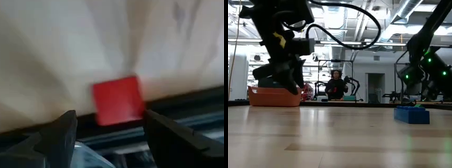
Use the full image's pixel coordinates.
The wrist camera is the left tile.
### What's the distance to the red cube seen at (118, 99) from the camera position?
0.113 m

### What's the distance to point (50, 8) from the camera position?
0.064 m

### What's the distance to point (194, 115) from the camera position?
0.142 m

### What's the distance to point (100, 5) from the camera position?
0.067 m

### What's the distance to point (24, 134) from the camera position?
0.151 m

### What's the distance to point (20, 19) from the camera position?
0.065 m

